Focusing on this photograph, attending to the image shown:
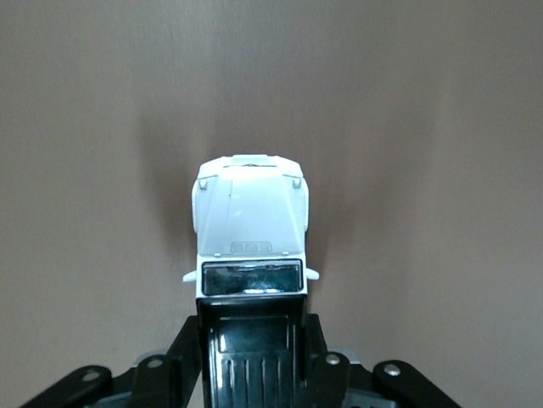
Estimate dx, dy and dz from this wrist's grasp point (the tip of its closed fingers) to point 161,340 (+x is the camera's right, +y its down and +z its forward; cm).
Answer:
(-5.2, 1.1, 1.6)

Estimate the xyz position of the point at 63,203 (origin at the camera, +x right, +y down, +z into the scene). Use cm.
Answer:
(-10.3, -0.2, 16.0)

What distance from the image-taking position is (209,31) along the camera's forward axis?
0.15 meters

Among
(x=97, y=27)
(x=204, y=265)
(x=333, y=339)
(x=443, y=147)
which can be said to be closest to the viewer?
(x=204, y=265)

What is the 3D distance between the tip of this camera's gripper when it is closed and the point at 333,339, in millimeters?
52

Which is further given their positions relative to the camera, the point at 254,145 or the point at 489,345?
the point at 489,345

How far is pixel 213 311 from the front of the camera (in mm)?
122

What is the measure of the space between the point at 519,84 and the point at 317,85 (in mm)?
102

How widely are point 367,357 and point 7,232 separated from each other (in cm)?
20.4

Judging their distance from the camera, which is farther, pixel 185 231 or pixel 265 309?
pixel 185 231

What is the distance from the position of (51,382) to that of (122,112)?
15.3 centimetres

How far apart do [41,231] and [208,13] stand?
13.2 centimetres

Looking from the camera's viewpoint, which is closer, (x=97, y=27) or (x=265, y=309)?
(x=265, y=309)

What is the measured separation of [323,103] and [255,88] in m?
0.03

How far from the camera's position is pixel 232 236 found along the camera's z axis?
125mm

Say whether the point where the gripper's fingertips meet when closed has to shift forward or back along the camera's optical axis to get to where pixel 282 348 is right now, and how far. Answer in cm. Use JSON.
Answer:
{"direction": "back", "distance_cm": 3.8}

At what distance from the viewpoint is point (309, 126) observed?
0.525 feet

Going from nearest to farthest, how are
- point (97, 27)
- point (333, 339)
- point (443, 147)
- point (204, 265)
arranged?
point (204, 265) → point (97, 27) → point (443, 147) → point (333, 339)

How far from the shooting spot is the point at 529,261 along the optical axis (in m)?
0.18

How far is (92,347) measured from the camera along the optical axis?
0.18 meters

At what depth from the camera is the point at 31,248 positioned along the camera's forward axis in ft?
0.54

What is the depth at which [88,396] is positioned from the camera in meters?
0.10

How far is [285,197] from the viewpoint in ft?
0.41

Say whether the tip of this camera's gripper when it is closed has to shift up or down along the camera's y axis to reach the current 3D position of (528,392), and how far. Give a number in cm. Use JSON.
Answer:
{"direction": "down", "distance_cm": 5.3}

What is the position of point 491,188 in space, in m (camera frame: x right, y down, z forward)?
(0.116, -0.010, 0.174)

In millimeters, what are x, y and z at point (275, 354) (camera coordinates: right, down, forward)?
(0, 56, 126)

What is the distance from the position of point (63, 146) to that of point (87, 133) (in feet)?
0.04
